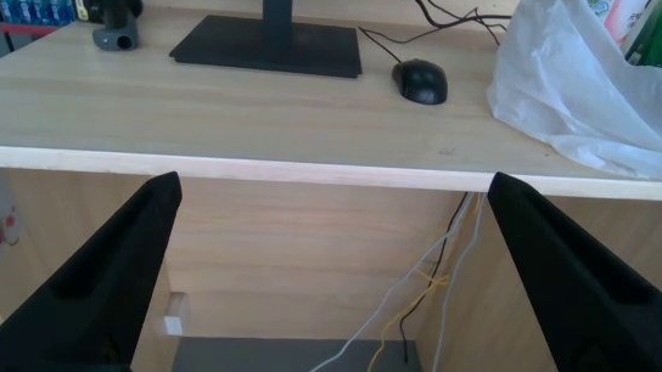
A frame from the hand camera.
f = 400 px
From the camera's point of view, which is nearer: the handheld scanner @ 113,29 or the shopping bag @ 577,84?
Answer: shopping bag
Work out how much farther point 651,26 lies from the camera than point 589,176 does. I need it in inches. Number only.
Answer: 3.7
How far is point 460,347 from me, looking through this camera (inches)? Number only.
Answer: 37.6
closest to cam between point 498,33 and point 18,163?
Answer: point 18,163
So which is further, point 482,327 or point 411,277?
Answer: point 411,277
